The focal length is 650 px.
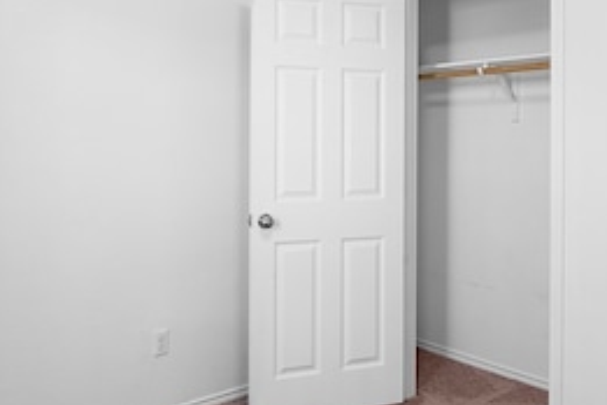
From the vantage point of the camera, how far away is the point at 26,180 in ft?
8.60

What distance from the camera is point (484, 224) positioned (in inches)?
150

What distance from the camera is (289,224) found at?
3032 millimetres

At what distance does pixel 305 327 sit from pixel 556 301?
3.70 ft

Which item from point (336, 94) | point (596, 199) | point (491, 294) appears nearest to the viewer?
point (596, 199)

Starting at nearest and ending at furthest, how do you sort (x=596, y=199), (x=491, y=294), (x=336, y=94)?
(x=596, y=199) → (x=336, y=94) → (x=491, y=294)

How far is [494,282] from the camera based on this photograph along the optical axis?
375 cm

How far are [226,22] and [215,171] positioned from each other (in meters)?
0.74

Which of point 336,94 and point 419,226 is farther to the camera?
point 419,226

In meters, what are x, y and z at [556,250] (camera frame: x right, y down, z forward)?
(1.02, 0.19, 2.60)

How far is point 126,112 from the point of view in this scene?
2881mm

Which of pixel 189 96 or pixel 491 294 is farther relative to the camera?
pixel 491 294

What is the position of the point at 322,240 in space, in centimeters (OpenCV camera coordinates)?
(9, 18, 309)

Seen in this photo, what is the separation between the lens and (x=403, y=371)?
10.8 feet

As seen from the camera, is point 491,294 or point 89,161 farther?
point 491,294

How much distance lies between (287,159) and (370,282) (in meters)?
0.75

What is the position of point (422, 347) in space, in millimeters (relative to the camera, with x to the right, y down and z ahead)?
(762, 924, 4188)

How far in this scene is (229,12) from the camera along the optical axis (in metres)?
3.18

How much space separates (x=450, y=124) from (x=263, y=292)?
1684 millimetres

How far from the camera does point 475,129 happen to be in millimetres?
3798

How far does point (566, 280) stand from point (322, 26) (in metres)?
1.55

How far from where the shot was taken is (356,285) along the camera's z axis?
3173mm

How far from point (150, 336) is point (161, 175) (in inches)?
29.1
